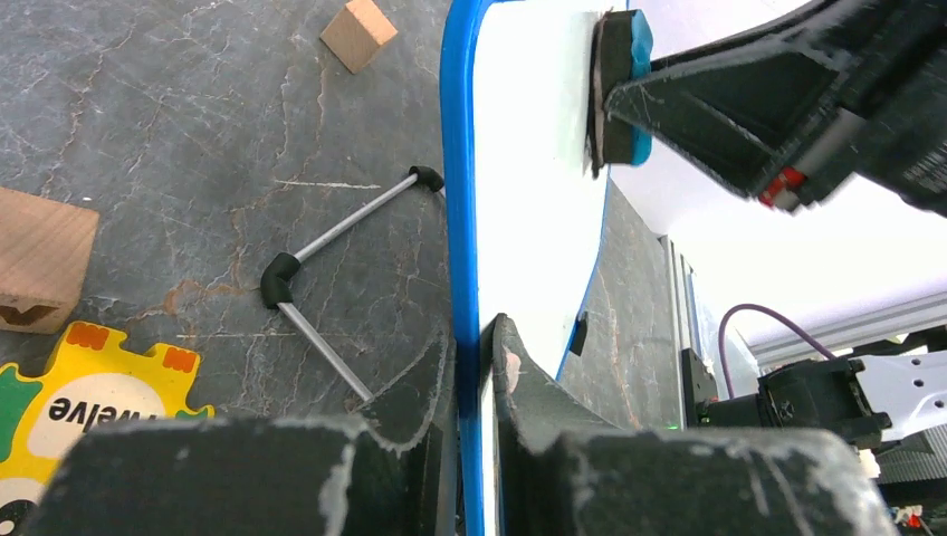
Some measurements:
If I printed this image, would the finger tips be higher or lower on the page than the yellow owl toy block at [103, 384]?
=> higher
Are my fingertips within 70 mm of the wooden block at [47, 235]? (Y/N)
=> N
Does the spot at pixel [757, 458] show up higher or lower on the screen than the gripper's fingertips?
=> lower
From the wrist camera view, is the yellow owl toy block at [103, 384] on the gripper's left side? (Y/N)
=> Y
